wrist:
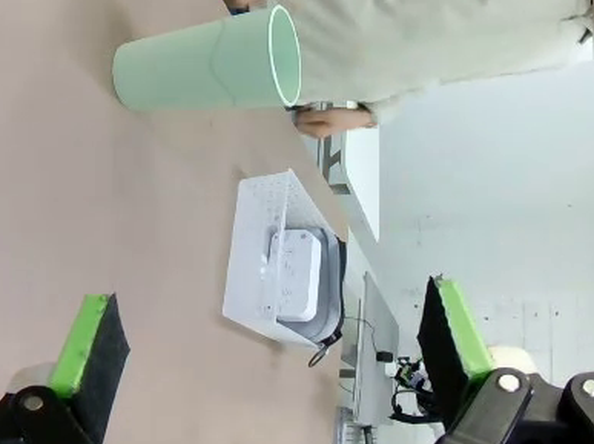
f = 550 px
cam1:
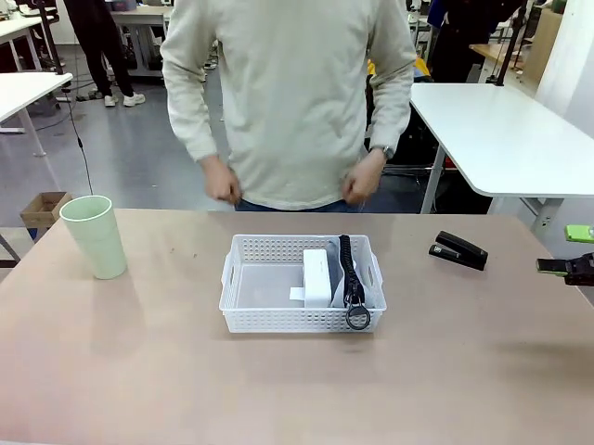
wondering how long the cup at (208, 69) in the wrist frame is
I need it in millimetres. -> It's 173mm long.
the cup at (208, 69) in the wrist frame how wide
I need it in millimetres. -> I'd estimate 74mm.
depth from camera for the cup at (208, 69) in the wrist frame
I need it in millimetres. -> 457mm from the camera.
